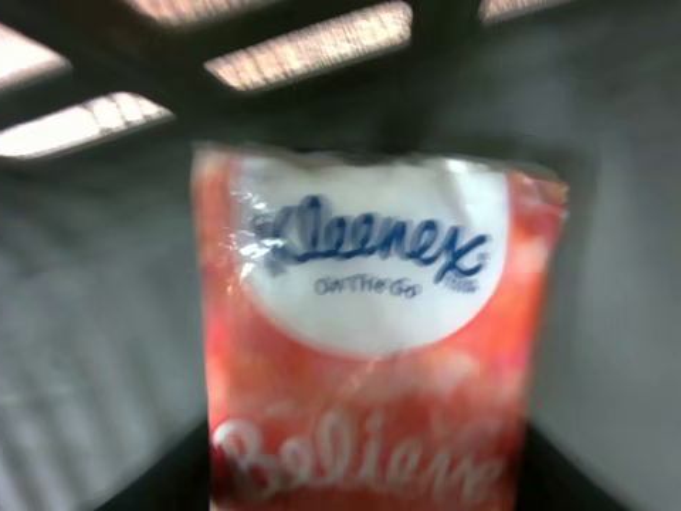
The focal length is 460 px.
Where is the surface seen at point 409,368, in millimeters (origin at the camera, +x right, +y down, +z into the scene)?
(11, 17, 70)

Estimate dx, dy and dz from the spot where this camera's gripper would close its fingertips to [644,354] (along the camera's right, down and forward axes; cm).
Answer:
(7.6, -0.8, 2.1)

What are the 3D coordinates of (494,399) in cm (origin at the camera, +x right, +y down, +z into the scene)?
(2.4, 2.2, 7.0)

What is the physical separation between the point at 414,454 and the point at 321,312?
2.6 centimetres

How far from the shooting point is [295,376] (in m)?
0.071

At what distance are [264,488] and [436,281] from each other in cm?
4.0

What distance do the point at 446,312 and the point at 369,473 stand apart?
0.027 m

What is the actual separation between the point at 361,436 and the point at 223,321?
2.8 centimetres

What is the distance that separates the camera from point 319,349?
0.071m

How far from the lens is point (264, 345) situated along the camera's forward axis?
0.072 m

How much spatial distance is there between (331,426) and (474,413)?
0.022m

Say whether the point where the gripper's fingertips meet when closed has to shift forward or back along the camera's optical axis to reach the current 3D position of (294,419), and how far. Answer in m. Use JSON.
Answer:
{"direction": "back", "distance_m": 0.024}

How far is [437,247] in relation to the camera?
0.070 metres

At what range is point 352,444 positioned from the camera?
70 mm

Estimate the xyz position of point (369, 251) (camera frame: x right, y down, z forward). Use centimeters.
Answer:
(0.5, -0.1, 7.0)

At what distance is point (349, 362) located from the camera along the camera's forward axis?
0.070 meters

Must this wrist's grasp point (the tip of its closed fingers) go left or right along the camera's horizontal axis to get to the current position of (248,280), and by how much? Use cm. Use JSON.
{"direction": "left", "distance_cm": 1.9}

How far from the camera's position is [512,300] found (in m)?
0.071

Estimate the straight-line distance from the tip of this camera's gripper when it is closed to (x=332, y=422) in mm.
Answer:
27

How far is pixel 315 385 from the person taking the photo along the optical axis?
71 millimetres

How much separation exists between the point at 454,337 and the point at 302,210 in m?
0.030

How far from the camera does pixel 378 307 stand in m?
0.070
